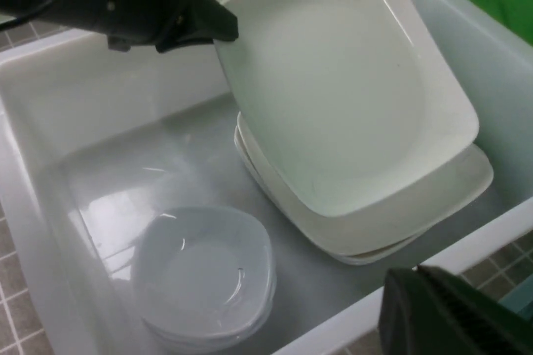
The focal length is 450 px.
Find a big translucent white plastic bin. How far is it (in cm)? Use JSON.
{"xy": [109, 122], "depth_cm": 55.4}
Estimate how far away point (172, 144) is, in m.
0.573
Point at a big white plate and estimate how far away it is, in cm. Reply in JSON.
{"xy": [357, 110], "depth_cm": 44.4}
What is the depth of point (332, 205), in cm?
42.2
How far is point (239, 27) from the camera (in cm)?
42.9
